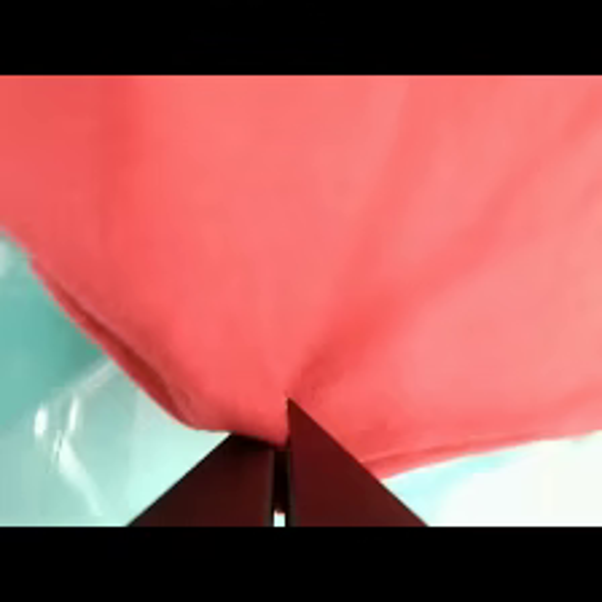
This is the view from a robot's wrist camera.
the spot at pixel 439,498 camera distance: 290 mm
depth at the spot at pixel 30,358: 179 mm
the spot at pixel 28,380 distance from lens: 180 mm
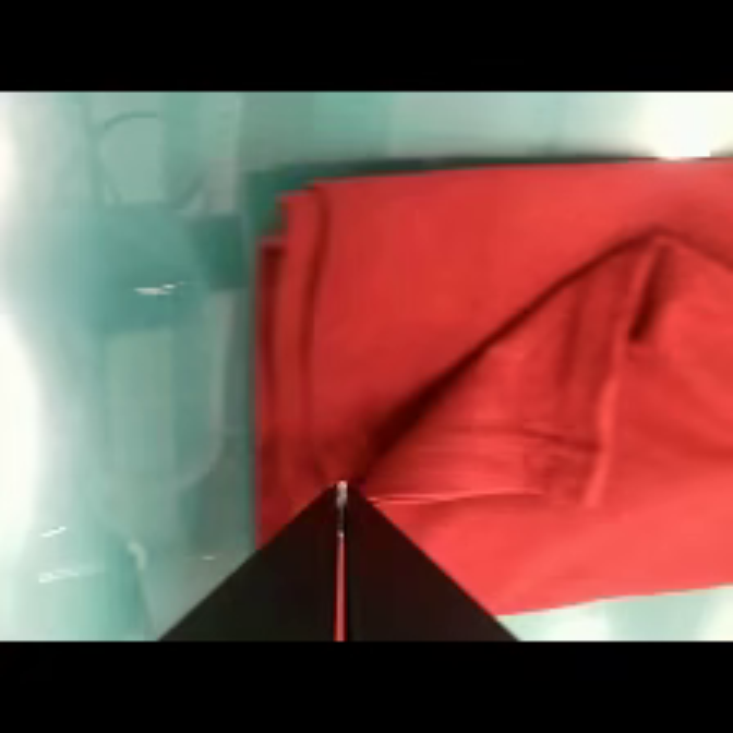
the spot at pixel 171,243 camera distance: 230 mm
depth at the spot at pixel 220,145: 223 mm
the spot at pixel 230,322 distance from lens: 243 mm
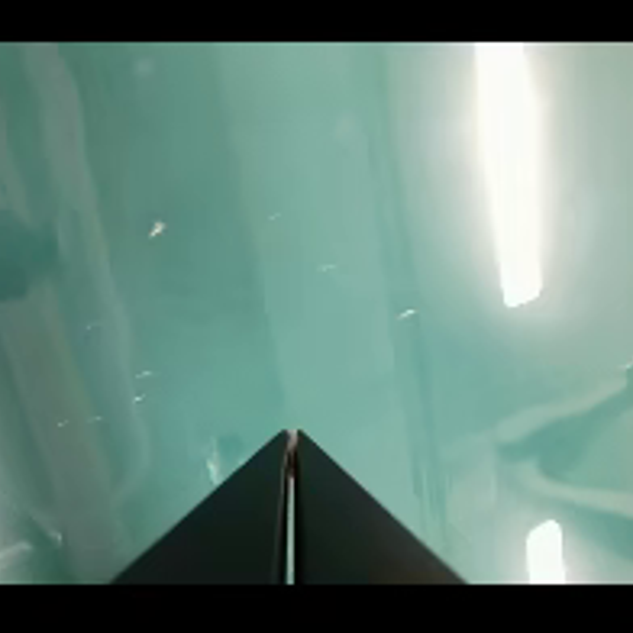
the spot at pixel 550,172 camera distance: 400 mm
depth at the spot at pixel 17,534: 326 mm
the spot at pixel 560,247 distance from lens: 415 mm
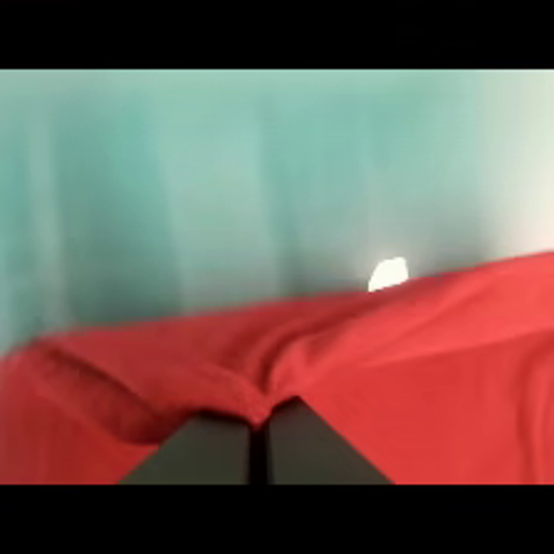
the spot at pixel 483,184 camera distance: 346 mm
depth at the spot at pixel 18,325: 271 mm
the spot at pixel 169,216 distance from lens: 295 mm
